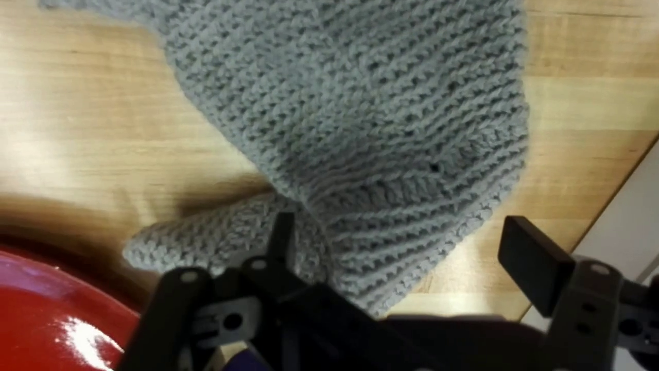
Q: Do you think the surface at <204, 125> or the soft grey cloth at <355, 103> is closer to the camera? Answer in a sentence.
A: Of the surface at <204, 125> and the soft grey cloth at <355, 103>, the one in front from the camera's view is the soft grey cloth at <355, 103>.
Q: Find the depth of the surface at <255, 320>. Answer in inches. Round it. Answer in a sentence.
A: From the viewpoint of this photo, the surface at <255, 320> is 4 inches away.
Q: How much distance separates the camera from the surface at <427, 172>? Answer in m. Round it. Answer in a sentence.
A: The estimated depth of the surface at <427, 172> from the camera is 0.16 meters.
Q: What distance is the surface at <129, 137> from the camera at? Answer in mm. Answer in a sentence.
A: The surface at <129, 137> has a depth from the camera of 184 millimeters.
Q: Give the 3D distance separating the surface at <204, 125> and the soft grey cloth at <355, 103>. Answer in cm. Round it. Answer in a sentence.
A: Going straight from the surface at <204, 125> to the soft grey cloth at <355, 103> covers 8 centimeters.
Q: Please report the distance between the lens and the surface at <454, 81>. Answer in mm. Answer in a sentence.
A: The surface at <454, 81> lies at roughly 162 millimeters from the camera.
